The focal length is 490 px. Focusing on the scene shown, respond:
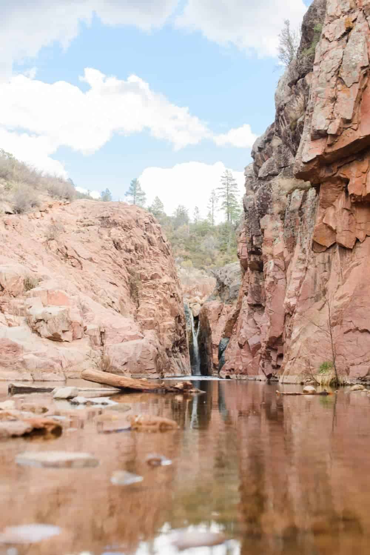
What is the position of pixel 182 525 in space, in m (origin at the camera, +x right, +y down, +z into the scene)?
(-0.01, 1.05, 2.08)

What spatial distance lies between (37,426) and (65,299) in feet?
58.9

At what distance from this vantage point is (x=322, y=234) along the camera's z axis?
57.0 ft

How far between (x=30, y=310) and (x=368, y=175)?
540 inches

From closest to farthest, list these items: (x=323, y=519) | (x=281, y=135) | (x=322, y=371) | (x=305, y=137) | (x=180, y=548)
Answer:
(x=180, y=548) → (x=323, y=519) → (x=322, y=371) → (x=305, y=137) → (x=281, y=135)

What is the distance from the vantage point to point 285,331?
22.5 m

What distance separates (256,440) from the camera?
450 centimetres

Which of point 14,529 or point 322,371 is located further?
point 322,371

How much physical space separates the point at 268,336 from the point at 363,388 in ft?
43.2

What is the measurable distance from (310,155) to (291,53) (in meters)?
17.0

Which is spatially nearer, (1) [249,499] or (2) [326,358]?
(1) [249,499]

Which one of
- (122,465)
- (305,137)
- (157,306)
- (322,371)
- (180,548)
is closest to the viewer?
(180,548)

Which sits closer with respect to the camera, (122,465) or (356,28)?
(122,465)

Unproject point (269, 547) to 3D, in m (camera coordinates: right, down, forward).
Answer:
(0.32, 1.04, 1.89)

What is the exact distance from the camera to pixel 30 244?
28750mm

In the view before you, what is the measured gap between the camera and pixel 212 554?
1829mm

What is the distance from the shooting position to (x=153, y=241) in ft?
130

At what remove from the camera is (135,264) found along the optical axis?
36812 millimetres

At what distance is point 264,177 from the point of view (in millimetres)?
29844

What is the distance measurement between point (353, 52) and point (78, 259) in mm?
21038

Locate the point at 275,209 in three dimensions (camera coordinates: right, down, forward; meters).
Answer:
(5.05, -3.75, 27.27)

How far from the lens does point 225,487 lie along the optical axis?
2740 millimetres

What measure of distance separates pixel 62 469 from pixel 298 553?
1.64 metres
